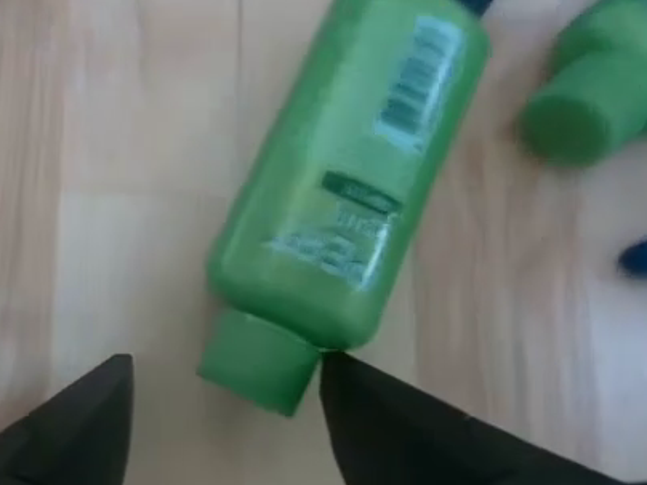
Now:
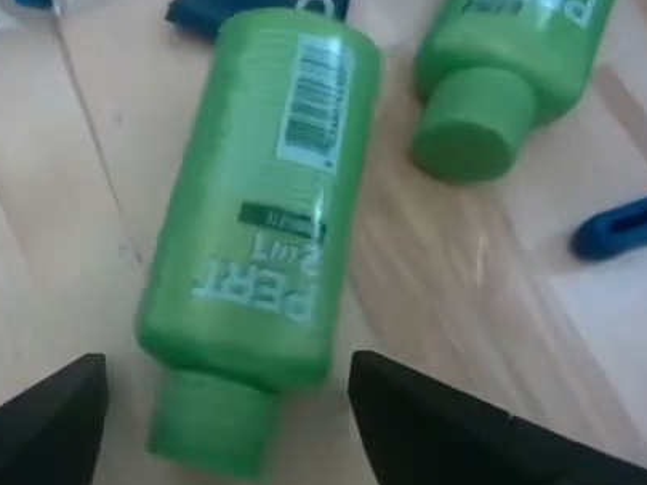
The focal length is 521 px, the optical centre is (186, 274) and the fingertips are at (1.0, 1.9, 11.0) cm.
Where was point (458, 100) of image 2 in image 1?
[587, 79]
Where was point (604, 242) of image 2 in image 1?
out of view
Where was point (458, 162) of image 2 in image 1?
[559, 138]
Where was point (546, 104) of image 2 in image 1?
out of view
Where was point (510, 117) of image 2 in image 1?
[627, 107]
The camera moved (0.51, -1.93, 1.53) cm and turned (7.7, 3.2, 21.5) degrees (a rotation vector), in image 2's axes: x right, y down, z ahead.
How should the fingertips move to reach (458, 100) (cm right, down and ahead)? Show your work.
Same point in image 1: (587, 79)
Lens distortion: small
Corrected for the turn = (587, 79) rotated by (-7.7, -3.2, -21.5) degrees = (446, 45)
Shift in y = 45 - 100 = -55 px
Pixels from centre = 45 - 274 = -229 px
Depth = (focal length × move down - pixels from centre × move ahead) / shift = (521 × (-1.93) - (-229) × 1.53) / (-55) = (-1005.53 - (-350.37)) / (-55) = -655.16 / (-55) = 11.9 cm
Right of the camera ≈ 6.3 cm
Down from the camera ≈ -4.1 cm
From the fingertips = (right, down, depth) - fingertips = (6.3, -4.1, 11.9) - (1.0, 1.9, 11.0) = (5.3, -6.0, 0.9) cm
Between the fingers? no
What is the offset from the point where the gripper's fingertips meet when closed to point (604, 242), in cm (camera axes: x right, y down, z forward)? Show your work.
Same point in image 1: out of view, so can't triangulate
Depth by eye ≈ 12.0 cm
Right of the camera ≈ 9.8 cm
Down from the camera ≈ -0.7 cm
From the fingertips = (right, down, depth) - fingertips = (9.8, -0.7, 12.0) - (1.0, 1.9, 11.0) = (8.8, -2.6, 1.0) cm
Between the fingers? no
